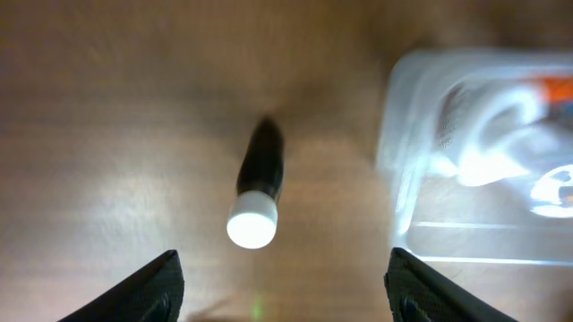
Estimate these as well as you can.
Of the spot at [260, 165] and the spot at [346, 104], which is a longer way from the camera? The spot at [346, 104]
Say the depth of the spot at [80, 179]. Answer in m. About 0.295 meters
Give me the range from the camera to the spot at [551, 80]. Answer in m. About 0.196 meters
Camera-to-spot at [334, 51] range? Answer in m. About 0.228 meters
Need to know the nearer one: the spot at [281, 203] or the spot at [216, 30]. The spot at [216, 30]
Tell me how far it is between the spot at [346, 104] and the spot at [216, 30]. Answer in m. About 0.120 meters
